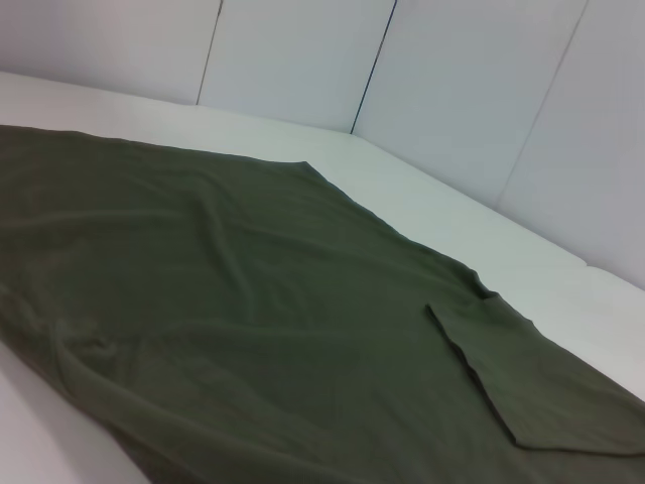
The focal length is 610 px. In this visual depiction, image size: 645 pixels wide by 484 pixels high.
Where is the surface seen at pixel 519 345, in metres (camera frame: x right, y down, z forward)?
(0.182, 0.089, 0.553)

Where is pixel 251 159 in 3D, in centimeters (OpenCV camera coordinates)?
(-9.1, -12.2, 86.7)

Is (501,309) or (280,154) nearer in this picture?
(501,309)

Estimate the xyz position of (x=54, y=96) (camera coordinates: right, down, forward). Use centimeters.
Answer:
(-35.4, -20.4, 84.2)

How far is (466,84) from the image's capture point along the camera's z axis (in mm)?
1148

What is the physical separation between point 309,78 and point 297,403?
941 mm

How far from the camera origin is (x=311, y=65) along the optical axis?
47.12 inches

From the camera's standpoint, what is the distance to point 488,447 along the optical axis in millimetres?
396

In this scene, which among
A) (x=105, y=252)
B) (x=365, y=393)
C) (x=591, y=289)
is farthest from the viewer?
(x=591, y=289)

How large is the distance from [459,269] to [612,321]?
0.657ft

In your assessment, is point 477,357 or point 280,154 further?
point 280,154

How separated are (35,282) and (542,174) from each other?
866mm

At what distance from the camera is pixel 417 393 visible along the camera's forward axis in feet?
1.39

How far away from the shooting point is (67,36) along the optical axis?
2.990 ft

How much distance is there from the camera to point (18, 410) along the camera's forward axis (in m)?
0.30

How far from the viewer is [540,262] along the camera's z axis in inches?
34.10

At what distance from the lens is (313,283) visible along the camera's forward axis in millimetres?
541

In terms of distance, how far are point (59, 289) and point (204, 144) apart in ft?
1.61

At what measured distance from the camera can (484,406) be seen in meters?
0.44

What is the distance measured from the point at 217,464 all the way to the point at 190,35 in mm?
863

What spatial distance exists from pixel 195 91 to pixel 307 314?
69.8 cm

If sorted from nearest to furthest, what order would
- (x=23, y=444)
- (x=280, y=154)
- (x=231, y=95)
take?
(x=23, y=444), (x=280, y=154), (x=231, y=95)

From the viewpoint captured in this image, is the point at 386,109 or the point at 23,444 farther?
the point at 386,109
